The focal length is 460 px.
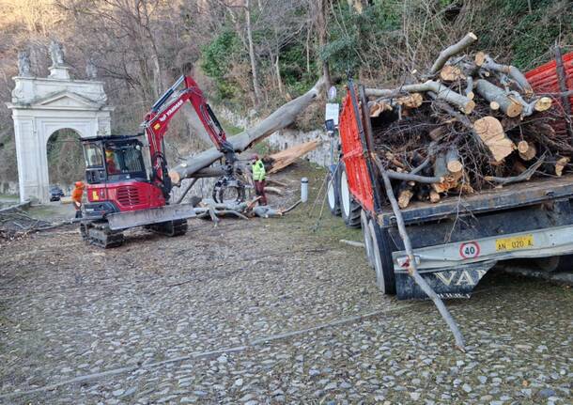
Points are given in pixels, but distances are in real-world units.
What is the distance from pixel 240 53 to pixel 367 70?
1150 centimetres

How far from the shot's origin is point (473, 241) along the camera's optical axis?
4.48 metres

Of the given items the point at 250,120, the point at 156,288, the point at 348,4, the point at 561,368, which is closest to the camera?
the point at 561,368

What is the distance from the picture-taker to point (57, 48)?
28.5 metres

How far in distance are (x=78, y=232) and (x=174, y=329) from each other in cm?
1037

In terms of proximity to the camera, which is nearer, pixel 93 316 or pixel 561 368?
pixel 561 368

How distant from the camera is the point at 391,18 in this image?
630 inches

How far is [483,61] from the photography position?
541 cm

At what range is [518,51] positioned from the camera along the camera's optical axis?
12250 millimetres

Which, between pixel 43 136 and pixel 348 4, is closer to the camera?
pixel 348 4

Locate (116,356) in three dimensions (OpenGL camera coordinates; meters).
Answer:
(-1.59, -1.44, -4.34)

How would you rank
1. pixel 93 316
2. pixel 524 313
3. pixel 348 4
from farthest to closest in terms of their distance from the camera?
1. pixel 348 4
2. pixel 93 316
3. pixel 524 313

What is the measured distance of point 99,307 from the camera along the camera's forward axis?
19.5 feet

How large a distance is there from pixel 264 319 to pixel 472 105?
313 cm

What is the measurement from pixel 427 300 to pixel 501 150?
1.71 metres

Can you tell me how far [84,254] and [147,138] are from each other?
9.60 feet

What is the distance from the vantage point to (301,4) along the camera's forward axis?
20750 mm

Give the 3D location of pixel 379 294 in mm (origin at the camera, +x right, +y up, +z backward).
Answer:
(1079, -1063, -5355)

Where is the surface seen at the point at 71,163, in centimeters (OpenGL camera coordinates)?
(-1700, 305, -3675)

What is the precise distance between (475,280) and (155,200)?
8135 mm

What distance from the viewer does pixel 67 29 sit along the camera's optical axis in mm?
35938

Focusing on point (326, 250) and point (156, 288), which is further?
point (326, 250)

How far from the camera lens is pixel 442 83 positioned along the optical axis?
543 centimetres
